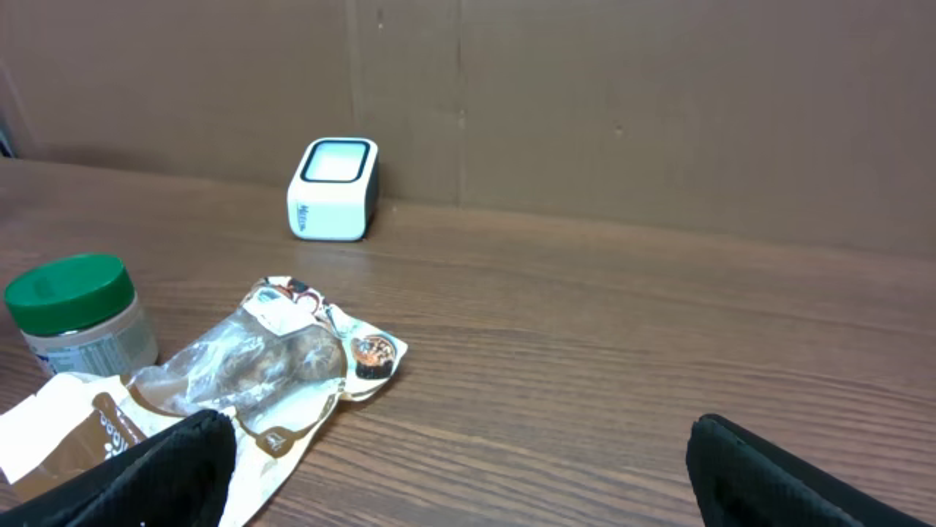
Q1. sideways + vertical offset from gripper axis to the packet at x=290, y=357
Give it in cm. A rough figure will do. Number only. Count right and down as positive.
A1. (-12, 13)

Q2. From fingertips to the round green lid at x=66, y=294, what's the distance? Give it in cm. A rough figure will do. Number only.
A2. 32

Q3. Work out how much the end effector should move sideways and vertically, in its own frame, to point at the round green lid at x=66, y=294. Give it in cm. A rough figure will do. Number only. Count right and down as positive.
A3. (-25, 7)

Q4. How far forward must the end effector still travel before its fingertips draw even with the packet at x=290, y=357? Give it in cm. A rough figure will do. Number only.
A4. 20

